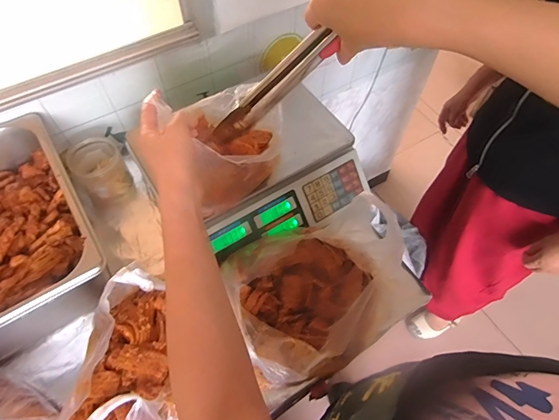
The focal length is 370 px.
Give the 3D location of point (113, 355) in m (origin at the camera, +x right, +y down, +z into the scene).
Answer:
(-0.209, 0.183, 0.469)

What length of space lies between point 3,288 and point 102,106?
34.4 centimetres

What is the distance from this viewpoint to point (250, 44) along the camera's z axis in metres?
0.744

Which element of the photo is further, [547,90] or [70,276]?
[70,276]

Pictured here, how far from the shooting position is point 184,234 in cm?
34.4

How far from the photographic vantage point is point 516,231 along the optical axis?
0.757 meters

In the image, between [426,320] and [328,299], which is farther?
[426,320]

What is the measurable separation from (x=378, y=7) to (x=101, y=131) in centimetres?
58.6

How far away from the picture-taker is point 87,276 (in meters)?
0.471

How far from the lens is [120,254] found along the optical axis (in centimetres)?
62.5

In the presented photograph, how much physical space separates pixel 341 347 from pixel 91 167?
0.525m

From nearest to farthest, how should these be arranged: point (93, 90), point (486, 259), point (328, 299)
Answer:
point (328, 299), point (93, 90), point (486, 259)

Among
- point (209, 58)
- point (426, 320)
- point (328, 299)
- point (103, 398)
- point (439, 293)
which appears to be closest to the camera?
point (103, 398)

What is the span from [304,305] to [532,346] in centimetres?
118.6

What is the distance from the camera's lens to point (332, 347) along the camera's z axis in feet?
1.520

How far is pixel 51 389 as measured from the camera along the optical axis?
540 millimetres

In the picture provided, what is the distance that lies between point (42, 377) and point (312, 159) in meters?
0.516

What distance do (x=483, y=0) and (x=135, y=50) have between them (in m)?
0.578

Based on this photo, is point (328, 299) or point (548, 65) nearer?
point (548, 65)

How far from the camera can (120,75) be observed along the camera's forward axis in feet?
2.098

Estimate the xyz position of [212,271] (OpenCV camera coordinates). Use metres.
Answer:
(-0.064, 0.057, 0.351)

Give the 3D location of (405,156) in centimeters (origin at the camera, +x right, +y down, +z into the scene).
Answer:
(62.8, -26.7, 186.3)

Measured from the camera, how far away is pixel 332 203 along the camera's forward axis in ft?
2.127
